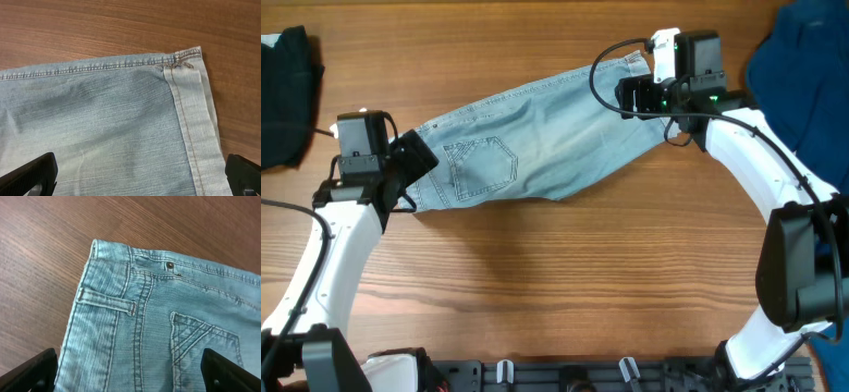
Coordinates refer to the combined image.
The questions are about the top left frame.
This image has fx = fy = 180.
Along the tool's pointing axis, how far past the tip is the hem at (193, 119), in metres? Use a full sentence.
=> Only counting the approach direction, the hem at (193, 119) is forward of the fingertip plane by 0.105 metres.
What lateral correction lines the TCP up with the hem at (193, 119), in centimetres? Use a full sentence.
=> Measured left/right from the fingertips, the hem at (193, 119) sits 5.5 centimetres to the right.
